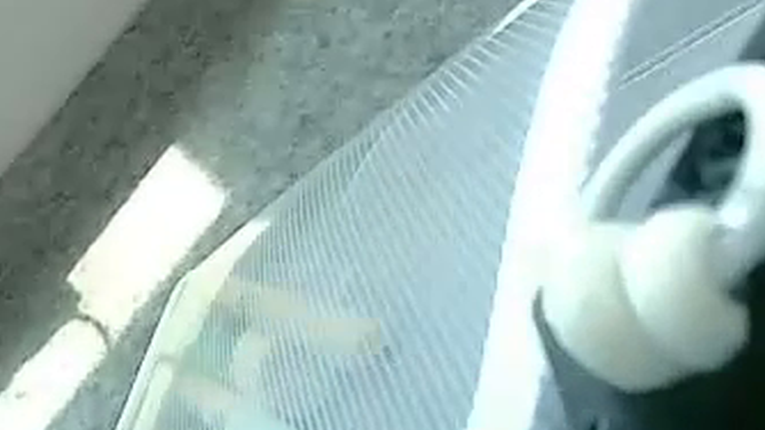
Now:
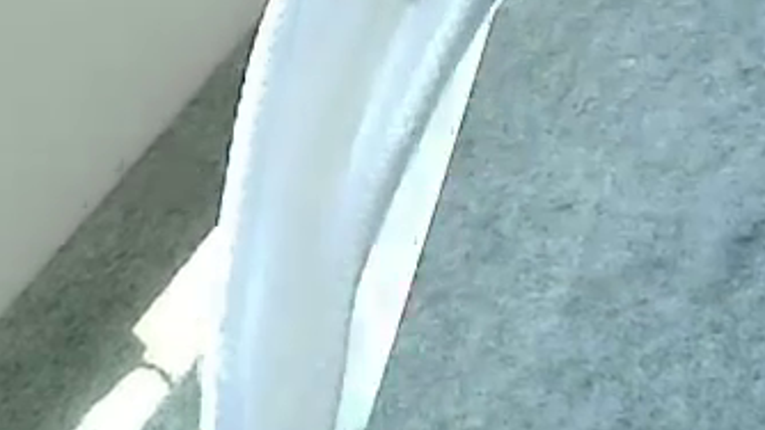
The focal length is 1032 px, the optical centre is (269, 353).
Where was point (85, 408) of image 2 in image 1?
[15, 367]
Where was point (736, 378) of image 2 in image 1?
hidden
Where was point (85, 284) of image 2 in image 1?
[16, 230]
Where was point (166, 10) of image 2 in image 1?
out of view
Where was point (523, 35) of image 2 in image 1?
out of view
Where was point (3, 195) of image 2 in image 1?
out of view
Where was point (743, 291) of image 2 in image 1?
hidden
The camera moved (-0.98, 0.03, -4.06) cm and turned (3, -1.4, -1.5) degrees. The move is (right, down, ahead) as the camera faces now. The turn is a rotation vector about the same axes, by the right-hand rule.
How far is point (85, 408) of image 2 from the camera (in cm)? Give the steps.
Match in image 1: (15, 367)
Lens distortion: small
Without the rotation = (15, 367) rotated by (-3, 1.4, 1.5) degrees = (40, 415)
Disparity in x = 40 − 85 = -45 px
Pixels from centre = 40 − 269 = -229 px
Depth = (focal length × move right − pixels from centre × move ahead) / disparity = (1032 × (-0.98) − (-229) × (-4.06)) / (-45) = (-1011.36 − 929.74) / (-45) = -1941.1 / (-45) = 43.1 cm
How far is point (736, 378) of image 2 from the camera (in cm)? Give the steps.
Match in image 1: hidden, so can't triangulate
Depth by eye ≈ 27.1 cm
